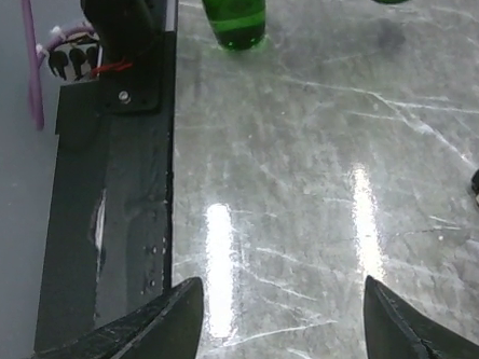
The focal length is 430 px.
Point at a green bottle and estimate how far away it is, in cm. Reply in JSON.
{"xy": [234, 3], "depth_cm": 42.8}
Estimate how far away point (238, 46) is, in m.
0.484
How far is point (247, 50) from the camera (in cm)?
48.9
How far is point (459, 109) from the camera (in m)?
0.445
